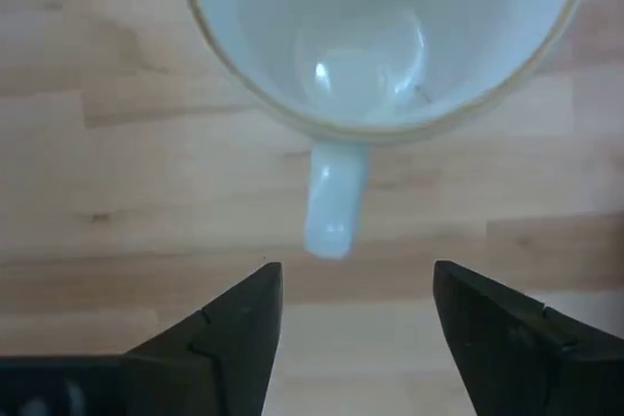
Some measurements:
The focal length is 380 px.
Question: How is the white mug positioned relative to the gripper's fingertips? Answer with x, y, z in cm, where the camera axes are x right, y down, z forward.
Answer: [1.5, -9.2, 8.8]

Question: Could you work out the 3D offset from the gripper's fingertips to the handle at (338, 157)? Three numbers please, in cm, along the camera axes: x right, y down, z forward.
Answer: [-0.6, -3.3, -0.7]

